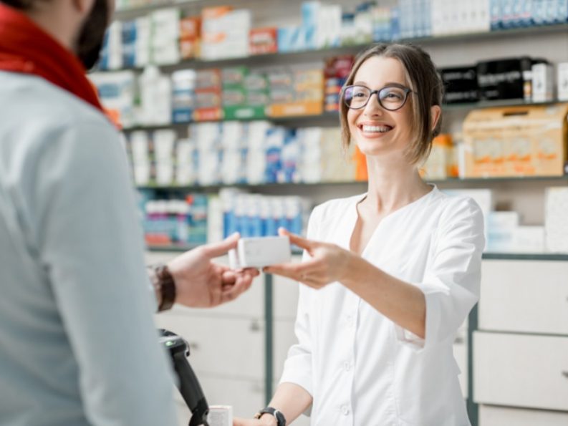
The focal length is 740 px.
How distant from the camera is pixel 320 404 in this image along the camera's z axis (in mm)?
1700

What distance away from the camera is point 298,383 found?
5.73 feet

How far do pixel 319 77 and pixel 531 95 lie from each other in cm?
110

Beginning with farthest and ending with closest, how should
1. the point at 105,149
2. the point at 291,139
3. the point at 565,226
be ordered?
the point at 291,139 → the point at 565,226 → the point at 105,149

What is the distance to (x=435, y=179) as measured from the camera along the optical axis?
3757 mm

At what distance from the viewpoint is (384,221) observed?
174 cm

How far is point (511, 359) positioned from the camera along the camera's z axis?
3369 millimetres

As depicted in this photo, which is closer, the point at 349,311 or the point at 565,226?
the point at 349,311

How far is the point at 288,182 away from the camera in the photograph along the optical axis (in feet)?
13.5

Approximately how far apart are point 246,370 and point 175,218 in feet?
3.33

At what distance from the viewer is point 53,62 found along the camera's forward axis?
817mm

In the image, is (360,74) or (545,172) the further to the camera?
(545,172)

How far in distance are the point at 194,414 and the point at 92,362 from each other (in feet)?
1.85

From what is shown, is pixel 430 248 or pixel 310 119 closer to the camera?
pixel 430 248

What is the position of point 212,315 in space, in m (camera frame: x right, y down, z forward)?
(-0.39, 0.55, 4.00)

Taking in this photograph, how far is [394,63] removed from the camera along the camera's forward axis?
5.89ft

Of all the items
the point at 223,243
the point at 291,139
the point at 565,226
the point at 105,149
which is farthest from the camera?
the point at 291,139

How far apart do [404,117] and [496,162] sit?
80.2 inches

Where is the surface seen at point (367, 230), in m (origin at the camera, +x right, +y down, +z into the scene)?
(0.20, 0.04, 1.81)

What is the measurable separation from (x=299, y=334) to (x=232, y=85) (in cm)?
269

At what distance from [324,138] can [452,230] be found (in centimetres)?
244

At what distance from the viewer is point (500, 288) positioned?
3.40m

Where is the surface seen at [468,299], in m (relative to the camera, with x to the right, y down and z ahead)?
(0.37, 0.17, 1.51)
